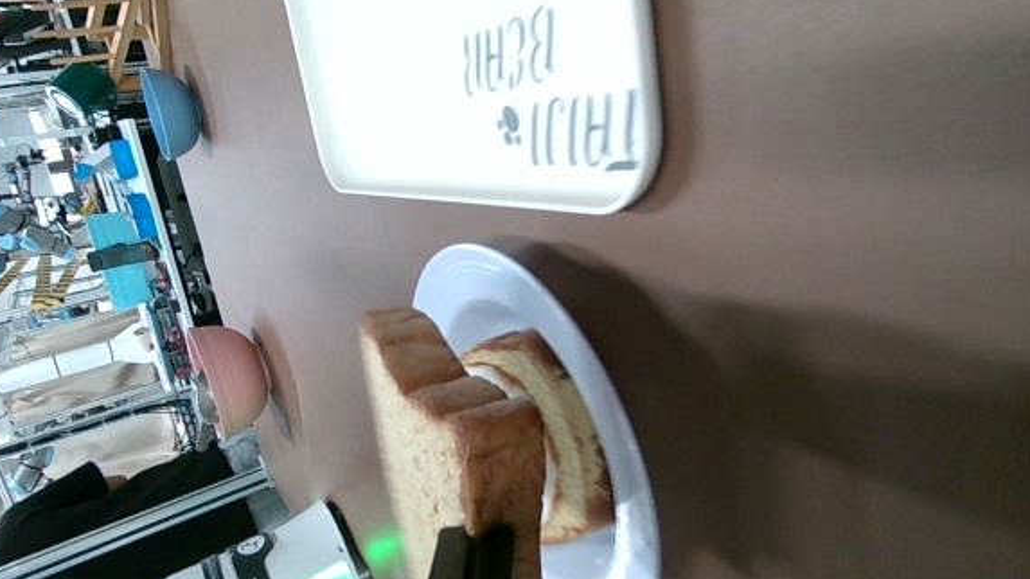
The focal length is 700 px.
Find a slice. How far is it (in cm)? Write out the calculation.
Position in the image: (516, 362)
Edges: (503, 335), (589, 531)
Apparent size = sqrt((589 - 503)^2 + (531 - 335)^2) = 214 px
Real size: about 10.0 cm
Depth = focal length * real size / apparent size = 700 * 10.0 / 214 = 32.7 cm
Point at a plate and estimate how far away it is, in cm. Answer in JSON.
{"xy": [477, 293], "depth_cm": 35.7}
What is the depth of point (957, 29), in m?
0.17
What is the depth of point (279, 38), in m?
0.60
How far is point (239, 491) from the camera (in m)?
1.53
